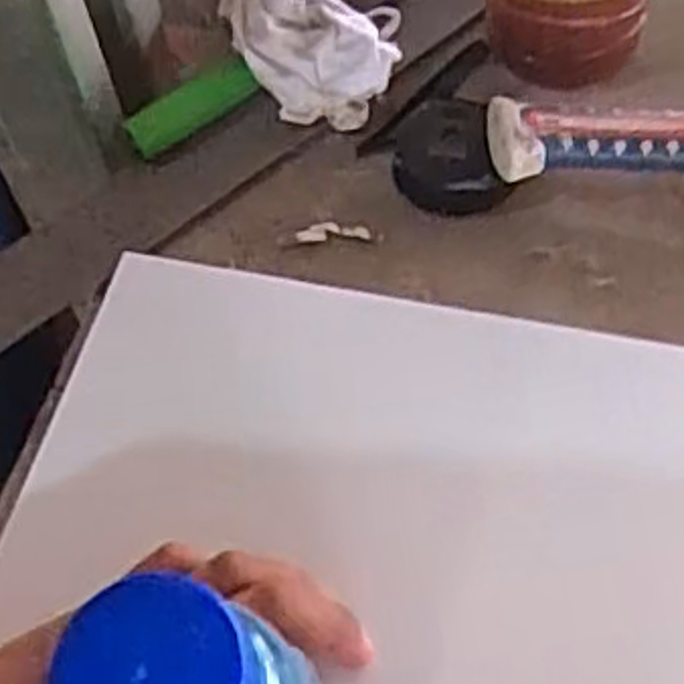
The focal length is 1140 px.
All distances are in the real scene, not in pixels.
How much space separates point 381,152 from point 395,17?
0.330 feet

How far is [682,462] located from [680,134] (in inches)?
6.47

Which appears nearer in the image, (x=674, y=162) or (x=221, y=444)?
(x=221, y=444)

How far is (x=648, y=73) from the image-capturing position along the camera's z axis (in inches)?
24.13

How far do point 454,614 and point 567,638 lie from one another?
0.138ft

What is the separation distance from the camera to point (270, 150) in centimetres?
60.5

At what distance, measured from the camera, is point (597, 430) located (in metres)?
0.470

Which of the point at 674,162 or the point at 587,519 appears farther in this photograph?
the point at 674,162

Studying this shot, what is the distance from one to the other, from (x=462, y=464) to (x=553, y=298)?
0.126 metres

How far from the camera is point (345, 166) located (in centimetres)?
59.7

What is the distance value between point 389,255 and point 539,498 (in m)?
0.164

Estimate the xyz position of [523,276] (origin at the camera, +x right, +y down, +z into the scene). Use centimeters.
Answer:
(8.9, -3.3, 56.3)

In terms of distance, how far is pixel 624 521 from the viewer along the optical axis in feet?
1.492

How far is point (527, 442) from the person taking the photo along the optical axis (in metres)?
0.471

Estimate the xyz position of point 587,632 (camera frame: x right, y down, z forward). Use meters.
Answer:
(0.091, 0.106, 0.443)

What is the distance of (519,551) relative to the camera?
1.484 ft

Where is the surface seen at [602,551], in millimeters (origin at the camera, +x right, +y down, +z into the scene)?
(99, 78, 452)

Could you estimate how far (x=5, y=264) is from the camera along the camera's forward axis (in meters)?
0.574

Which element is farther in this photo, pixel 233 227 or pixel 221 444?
pixel 233 227

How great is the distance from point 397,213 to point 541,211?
2.90 inches

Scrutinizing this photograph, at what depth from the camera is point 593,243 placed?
1.885 feet
